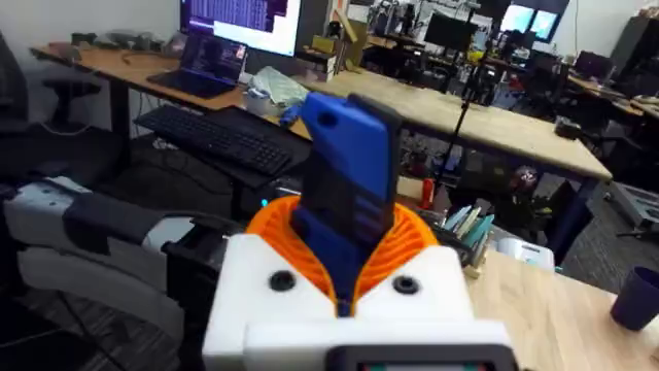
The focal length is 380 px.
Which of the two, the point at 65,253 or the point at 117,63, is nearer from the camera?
the point at 65,253

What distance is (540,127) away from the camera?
2385 millimetres

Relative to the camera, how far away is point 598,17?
4499mm

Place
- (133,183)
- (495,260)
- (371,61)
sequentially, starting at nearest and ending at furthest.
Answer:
1. (495,260)
2. (133,183)
3. (371,61)

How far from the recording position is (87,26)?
1.86m

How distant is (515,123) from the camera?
233.3cm

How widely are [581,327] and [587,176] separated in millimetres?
1442

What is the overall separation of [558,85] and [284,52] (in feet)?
11.76

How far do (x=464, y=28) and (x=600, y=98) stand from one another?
167.9cm

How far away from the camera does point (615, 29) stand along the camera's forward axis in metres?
4.50

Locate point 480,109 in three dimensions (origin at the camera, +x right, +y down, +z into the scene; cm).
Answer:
(95.7, -46.1, 246.4)

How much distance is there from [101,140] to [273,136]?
1.01m

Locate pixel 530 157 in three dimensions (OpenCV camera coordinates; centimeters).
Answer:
(98.7, -11.5, 188.8)

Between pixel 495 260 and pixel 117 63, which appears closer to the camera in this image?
pixel 495 260

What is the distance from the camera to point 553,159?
1.87 m

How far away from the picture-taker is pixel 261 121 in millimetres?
1111

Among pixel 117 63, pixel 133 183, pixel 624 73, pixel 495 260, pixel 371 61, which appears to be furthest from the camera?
pixel 624 73

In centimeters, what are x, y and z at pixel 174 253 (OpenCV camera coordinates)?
(-14.3, 6.5, 33.8)

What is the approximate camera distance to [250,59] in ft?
6.10

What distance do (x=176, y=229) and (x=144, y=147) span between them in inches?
98.71

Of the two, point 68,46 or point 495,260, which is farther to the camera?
point 68,46

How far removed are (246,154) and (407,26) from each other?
3.03m

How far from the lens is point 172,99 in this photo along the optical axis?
1458 mm
